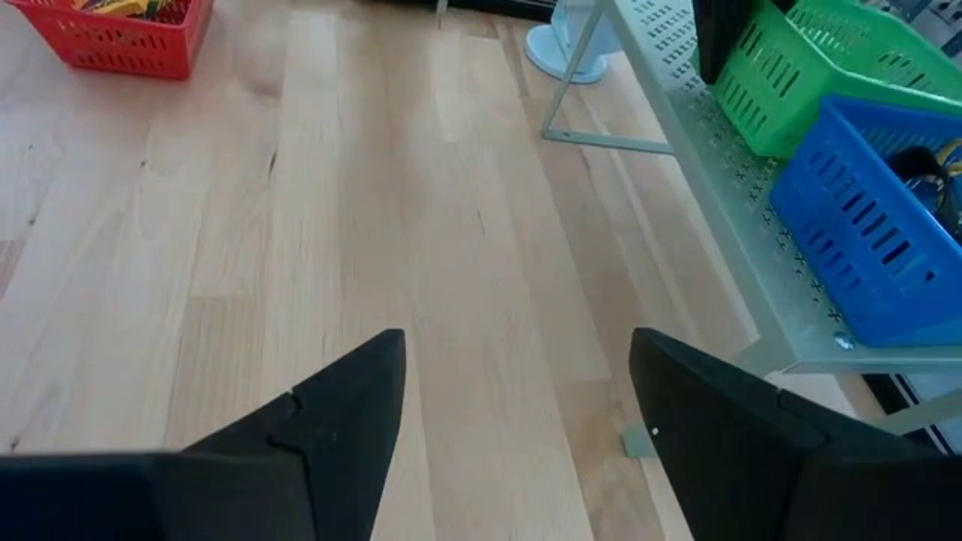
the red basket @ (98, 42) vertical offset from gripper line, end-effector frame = up 87 mm
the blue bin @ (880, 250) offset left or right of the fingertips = right 155 mm
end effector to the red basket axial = 314 mm
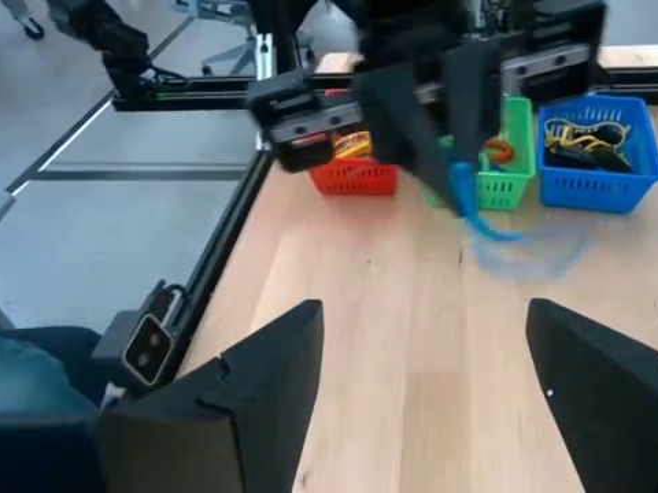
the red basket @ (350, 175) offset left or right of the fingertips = left 54 mm
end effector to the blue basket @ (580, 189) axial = 336 mm
